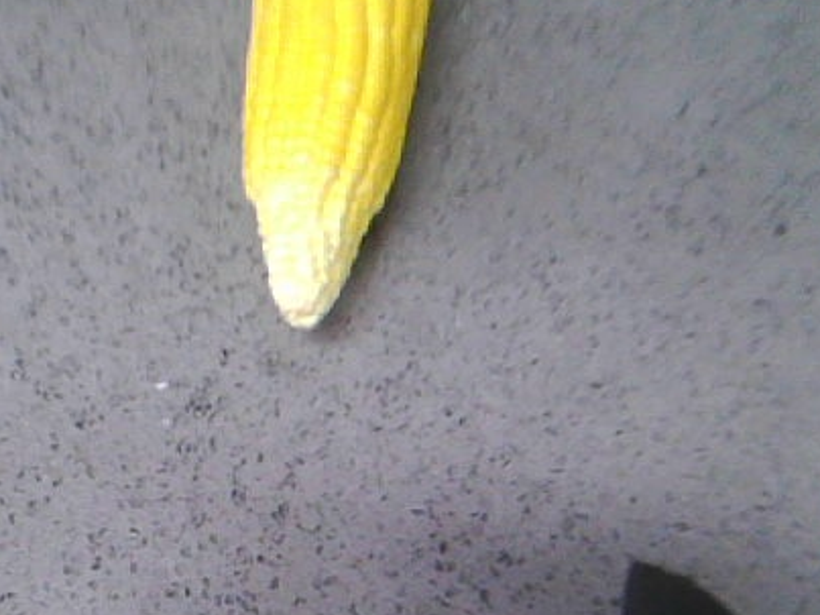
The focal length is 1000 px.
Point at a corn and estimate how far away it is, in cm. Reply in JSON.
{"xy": [338, 21], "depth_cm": 25.2}
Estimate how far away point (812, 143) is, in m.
0.29
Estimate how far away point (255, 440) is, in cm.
26.0
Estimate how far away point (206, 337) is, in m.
0.27
